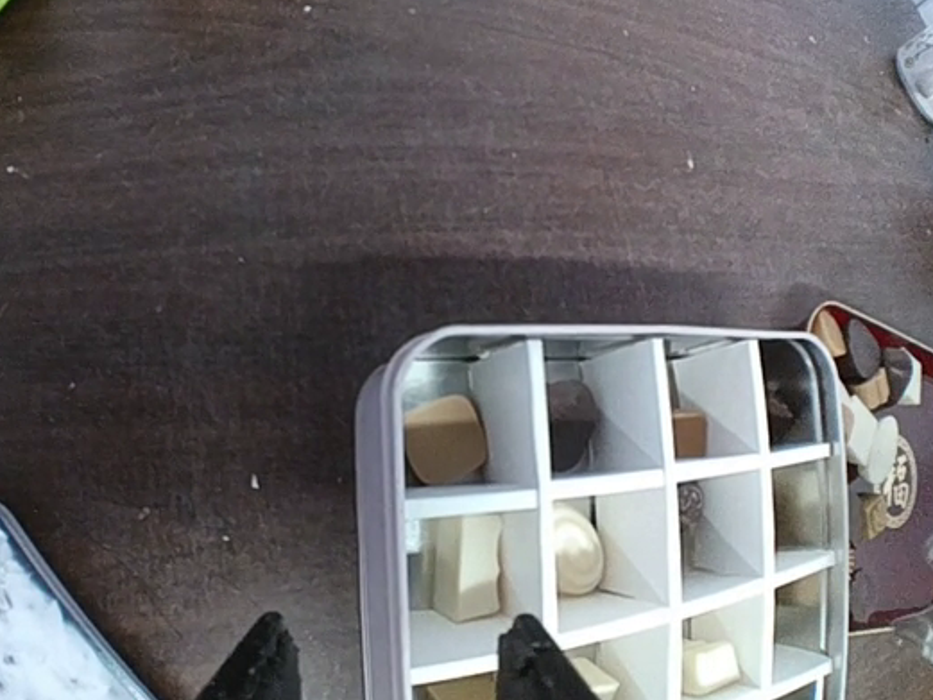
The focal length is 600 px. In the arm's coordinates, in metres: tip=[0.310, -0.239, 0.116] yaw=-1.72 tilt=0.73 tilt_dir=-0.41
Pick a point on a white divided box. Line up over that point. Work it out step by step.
White divided box: at (753, 580)
Spot straight below the gripper: (325, 570)
Offset right in the picture ≈ 0.141 m
Offset up in the picture ≈ -0.010 m
Picture right, in the arm's axes = (cos(yaw), sin(yaw)) = (cos(-1.72), sin(-1.72)) = (-0.149, -0.989)
Picture up, in the arm's axes = (-sin(yaw), cos(yaw)) = (0.989, -0.149)
Move = offset right × picture right + offset up × picture up = 0.141 × (-0.149, -0.989) + (-0.010) × (0.989, -0.149) = (-0.031, -0.138) m
New position = tip + move = (0.310, -0.239) + (-0.031, -0.138) = (0.279, -0.377) m
Distance to move = √((-0.031)² + (-0.138)²) = 0.141 m
Lined up to begin with (within 0.02 m)? 0.141 ≥ 0.02, so no
